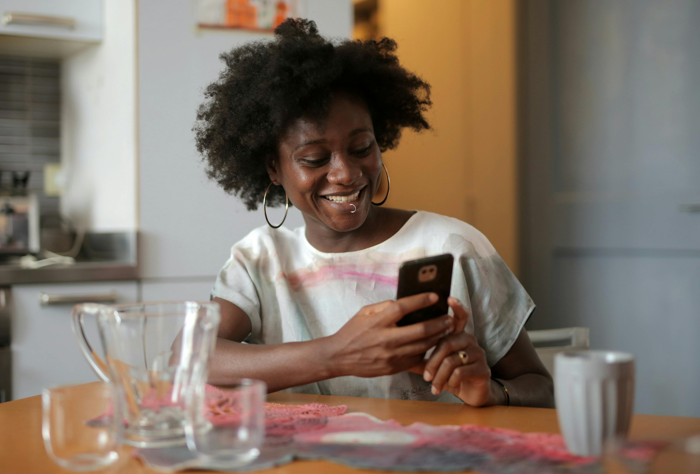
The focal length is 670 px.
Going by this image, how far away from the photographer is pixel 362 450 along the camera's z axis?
2.47 ft

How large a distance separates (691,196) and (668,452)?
2.08 m

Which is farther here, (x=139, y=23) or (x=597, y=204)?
(x=597, y=204)

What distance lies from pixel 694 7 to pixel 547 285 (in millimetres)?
1198

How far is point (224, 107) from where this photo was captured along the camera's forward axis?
143 cm

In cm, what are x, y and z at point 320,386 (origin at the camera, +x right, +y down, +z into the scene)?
(-6, 28, 128)

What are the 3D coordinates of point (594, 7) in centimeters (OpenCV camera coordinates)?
(98, -92, 271)

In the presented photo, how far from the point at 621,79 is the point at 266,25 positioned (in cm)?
139

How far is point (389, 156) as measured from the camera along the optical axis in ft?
9.30

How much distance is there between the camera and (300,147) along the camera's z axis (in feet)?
4.39

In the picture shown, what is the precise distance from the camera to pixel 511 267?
2945mm

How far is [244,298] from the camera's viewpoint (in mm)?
1342

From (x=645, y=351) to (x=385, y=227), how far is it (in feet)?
5.30

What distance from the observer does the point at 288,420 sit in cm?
90

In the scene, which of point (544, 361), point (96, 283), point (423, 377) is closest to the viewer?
point (423, 377)

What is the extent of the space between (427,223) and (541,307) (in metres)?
1.69

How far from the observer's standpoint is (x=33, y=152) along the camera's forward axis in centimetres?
261

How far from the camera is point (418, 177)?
9.52 feet

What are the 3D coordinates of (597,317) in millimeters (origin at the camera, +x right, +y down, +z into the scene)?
(996, 324, 2711)

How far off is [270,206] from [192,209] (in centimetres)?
67

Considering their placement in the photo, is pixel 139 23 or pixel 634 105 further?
pixel 634 105

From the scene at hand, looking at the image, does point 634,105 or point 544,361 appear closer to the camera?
point 544,361

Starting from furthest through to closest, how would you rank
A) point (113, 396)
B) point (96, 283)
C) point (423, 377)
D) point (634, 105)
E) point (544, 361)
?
1. point (634, 105)
2. point (96, 283)
3. point (544, 361)
4. point (423, 377)
5. point (113, 396)
